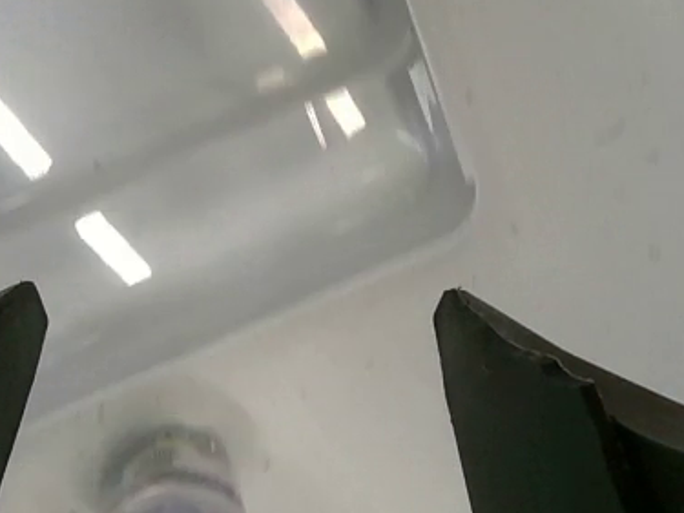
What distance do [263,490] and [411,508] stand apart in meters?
0.08

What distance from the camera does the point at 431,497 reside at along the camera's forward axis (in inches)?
14.21

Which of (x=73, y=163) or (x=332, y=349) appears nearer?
(x=73, y=163)

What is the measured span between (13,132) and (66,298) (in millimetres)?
68

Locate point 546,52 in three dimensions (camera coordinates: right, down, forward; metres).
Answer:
(0.078, -0.079, 0.279)

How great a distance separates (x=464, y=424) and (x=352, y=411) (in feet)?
0.66

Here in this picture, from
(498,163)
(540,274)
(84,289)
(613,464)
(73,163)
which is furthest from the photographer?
(540,274)

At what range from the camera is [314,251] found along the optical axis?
0.29 meters

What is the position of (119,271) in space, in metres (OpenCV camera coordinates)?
(-0.086, 0.006, 0.270)

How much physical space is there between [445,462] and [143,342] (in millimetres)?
160

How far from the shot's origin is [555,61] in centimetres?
28.2

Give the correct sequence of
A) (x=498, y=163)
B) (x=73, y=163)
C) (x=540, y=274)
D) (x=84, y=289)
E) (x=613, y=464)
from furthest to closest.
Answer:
1. (x=540, y=274)
2. (x=498, y=163)
3. (x=84, y=289)
4. (x=73, y=163)
5. (x=613, y=464)

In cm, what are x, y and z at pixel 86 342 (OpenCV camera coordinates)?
(-10.3, 3.5, 28.0)

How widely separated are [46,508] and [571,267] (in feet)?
0.84

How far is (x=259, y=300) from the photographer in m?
0.29

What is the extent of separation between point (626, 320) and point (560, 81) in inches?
4.82

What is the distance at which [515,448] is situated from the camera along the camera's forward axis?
4.15 inches

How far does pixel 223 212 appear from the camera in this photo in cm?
27.0

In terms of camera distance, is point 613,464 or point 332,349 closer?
point 613,464

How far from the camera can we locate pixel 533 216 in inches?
12.13

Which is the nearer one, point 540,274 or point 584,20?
point 584,20

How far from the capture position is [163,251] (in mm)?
271

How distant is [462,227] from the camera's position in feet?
0.99
